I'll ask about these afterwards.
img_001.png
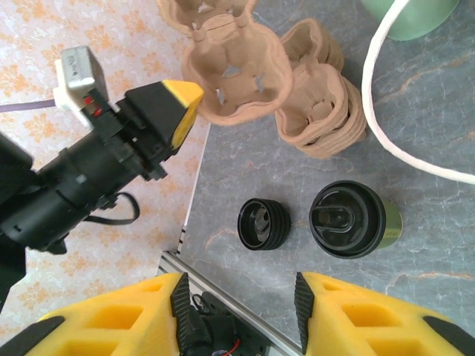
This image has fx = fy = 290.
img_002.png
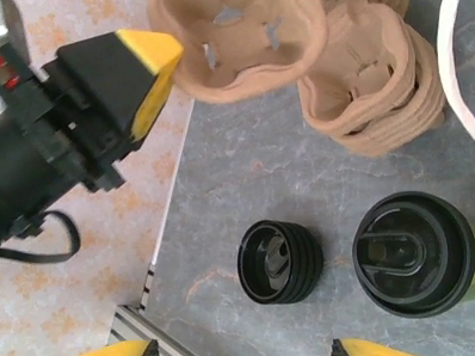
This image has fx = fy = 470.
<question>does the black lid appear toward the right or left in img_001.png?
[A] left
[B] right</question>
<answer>[B]</answer>
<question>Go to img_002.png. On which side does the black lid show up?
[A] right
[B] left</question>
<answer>[A]</answer>
